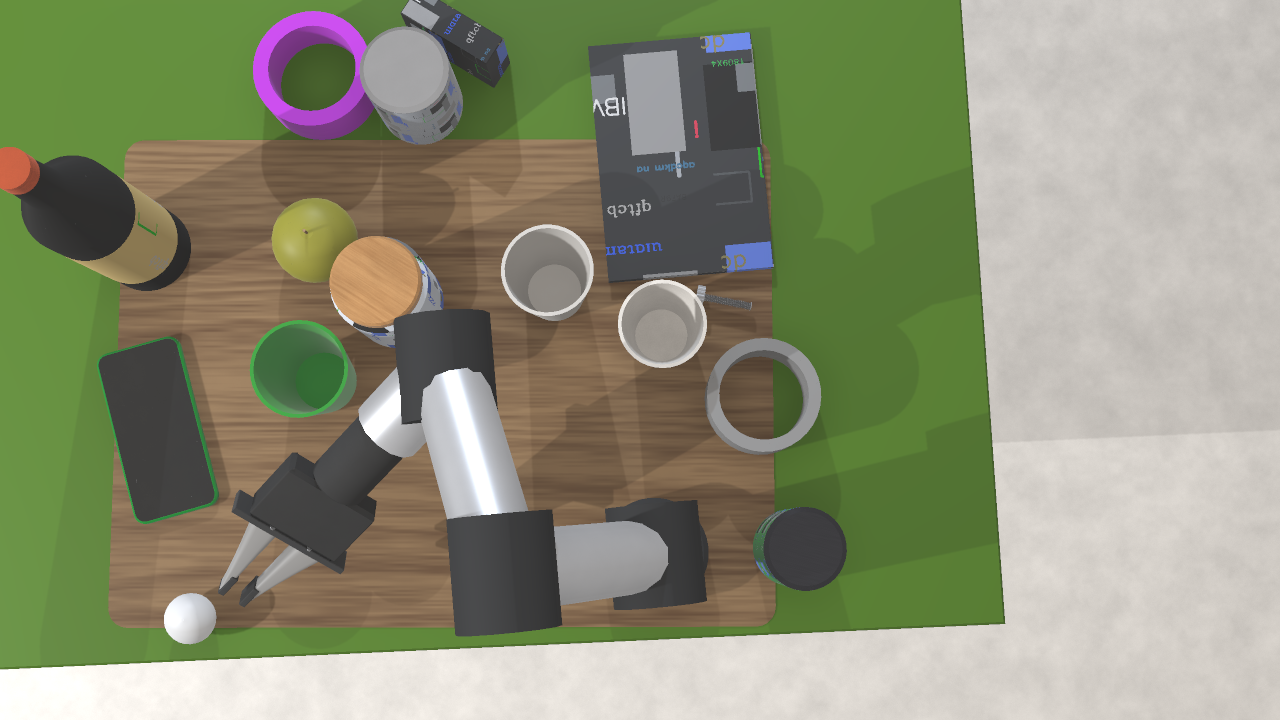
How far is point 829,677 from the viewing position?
2100 millimetres

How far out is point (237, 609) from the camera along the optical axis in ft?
4.319

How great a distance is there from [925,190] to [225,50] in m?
0.641

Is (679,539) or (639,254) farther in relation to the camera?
(639,254)

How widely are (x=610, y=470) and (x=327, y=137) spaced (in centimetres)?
38.9

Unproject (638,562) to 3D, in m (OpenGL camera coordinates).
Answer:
(-0.001, -0.145, -1.091)

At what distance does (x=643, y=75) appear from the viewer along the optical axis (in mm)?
1360

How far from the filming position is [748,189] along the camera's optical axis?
134.8cm

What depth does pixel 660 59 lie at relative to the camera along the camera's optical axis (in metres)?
1.361

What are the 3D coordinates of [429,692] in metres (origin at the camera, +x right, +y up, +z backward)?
(-0.290, -0.458, -2.098)

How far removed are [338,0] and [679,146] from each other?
13.28 inches

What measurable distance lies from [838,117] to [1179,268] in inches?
39.17

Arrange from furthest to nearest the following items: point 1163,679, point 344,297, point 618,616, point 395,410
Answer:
point 1163,679 → point 618,616 → point 344,297 → point 395,410

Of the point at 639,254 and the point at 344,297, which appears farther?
the point at 639,254

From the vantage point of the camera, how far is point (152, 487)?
4.331 feet

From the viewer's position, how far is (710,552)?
1.322 m

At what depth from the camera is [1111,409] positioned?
7.026 feet
